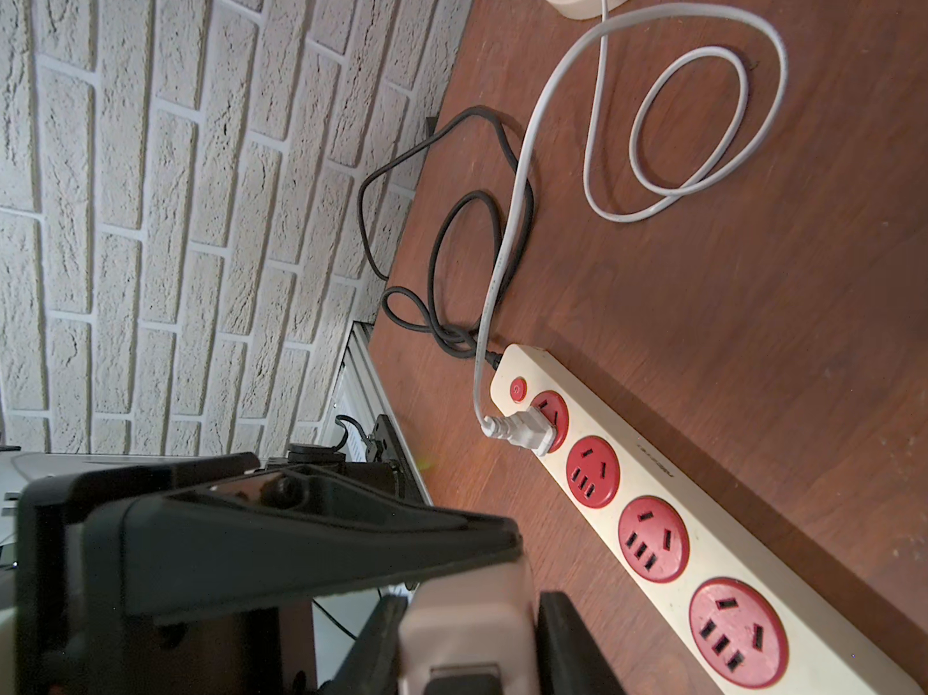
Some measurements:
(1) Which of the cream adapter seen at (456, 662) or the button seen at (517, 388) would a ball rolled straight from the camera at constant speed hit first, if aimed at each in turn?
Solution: The cream adapter
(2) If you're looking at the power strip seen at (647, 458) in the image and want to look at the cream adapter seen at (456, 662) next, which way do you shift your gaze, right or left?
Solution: Left
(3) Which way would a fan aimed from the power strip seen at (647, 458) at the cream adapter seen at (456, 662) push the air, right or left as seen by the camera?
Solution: Left
